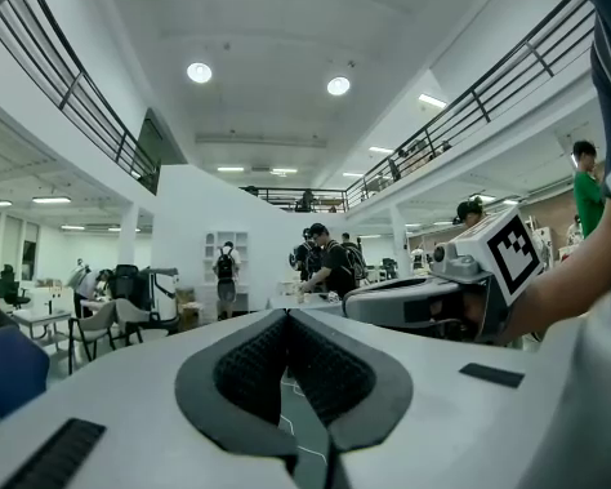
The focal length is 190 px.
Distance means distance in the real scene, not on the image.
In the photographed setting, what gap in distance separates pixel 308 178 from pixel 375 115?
6.81m

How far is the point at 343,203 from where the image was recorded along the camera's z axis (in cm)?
906.2

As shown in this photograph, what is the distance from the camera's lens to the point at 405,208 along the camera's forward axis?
634.1cm

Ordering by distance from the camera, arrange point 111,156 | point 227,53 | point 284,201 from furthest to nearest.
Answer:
point 284,201
point 227,53
point 111,156

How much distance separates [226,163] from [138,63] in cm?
756.8

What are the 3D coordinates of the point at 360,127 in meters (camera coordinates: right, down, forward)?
(2.440, -4.926, 7.268)

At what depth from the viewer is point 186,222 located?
490.3 centimetres

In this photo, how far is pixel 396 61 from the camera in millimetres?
4231

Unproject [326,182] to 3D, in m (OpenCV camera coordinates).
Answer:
(1.443, -4.036, 12.300)

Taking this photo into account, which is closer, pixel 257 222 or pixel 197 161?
pixel 257 222

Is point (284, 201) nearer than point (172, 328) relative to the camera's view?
No

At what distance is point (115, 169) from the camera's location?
2.68m

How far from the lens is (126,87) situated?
104.09 inches

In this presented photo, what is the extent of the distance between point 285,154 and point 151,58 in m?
7.68

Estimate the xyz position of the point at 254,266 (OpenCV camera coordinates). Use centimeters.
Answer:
(-140.4, 63.0, 531.6)

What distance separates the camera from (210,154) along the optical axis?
8979 millimetres

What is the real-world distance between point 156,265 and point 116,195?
7.425 feet

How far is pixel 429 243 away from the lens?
20.335 ft

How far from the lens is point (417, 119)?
7.20 metres

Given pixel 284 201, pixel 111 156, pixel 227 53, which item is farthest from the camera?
pixel 284 201

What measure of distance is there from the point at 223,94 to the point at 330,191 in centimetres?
606.7

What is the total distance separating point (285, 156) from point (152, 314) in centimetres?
1000.6

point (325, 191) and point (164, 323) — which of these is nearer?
point (164, 323)
